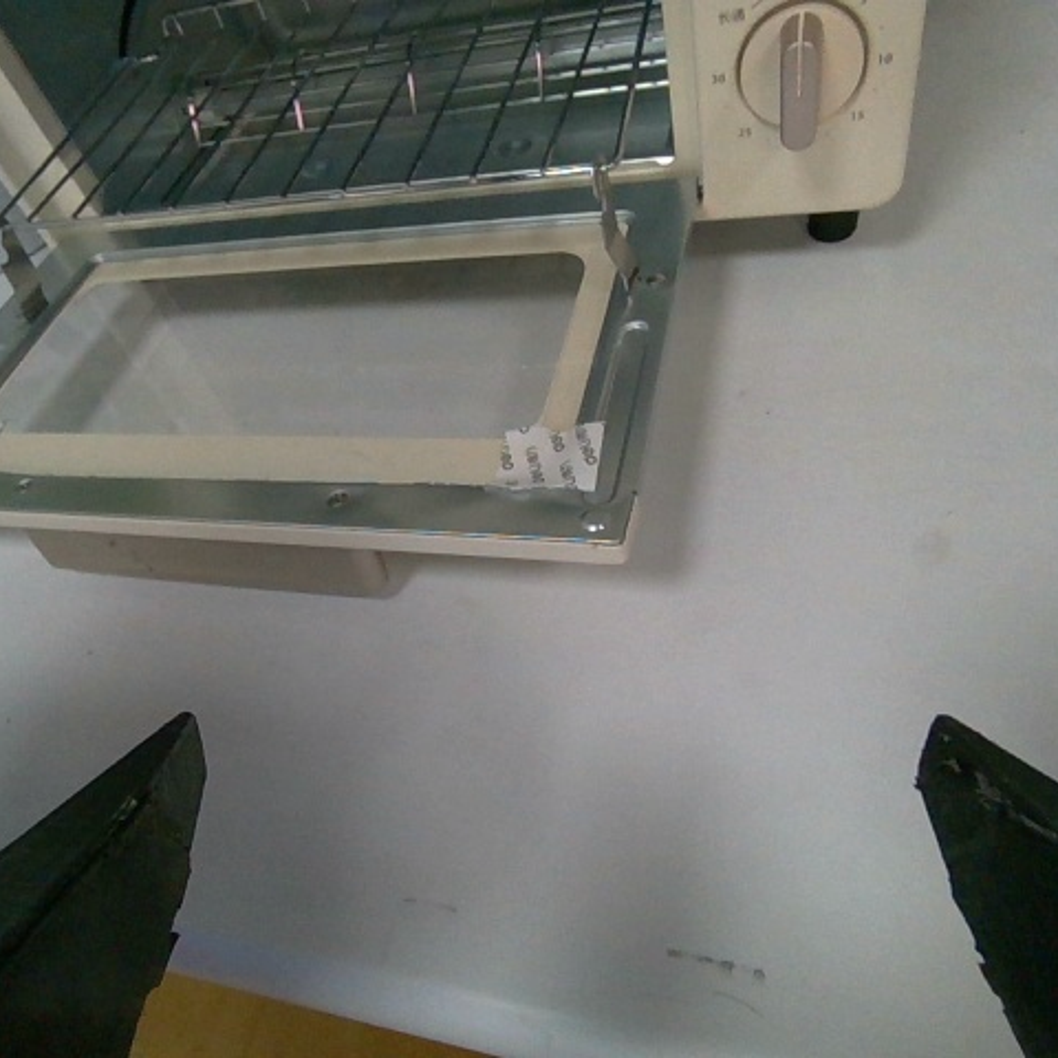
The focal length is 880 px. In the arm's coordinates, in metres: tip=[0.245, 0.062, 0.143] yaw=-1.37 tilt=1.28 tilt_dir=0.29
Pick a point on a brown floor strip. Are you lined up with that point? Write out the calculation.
Brown floor strip: pixel (206, 1026)
Where the gripper would land if lowered vertically: (657, 1014)
Gap right in the image ≈ -0.108 m
Gap up in the image ≈ 0.003 m
Image right, in the arm's axes = (cos(yaw), sin(yaw)) = (cos(-1.37), sin(-1.37)) = (0.199, -0.980)
Image up, in the arm's axes = (-sin(yaw), cos(yaw)) = (0.980, 0.199)
Move = gap right · image right + gap up · image up = -0.108 · (0.199, -0.980) + 0.003 · (0.980, 0.199) = (-0.019, 0.106) m
New position = tip + move = (0.245, 0.062) + (-0.019, 0.106) = (0.226, 0.168) m
Distance to move = √((-0.019)² + 0.106²) = 0.108 m
Lined up (within 0.02 m)? 0.108 ≥ 0.02, so no
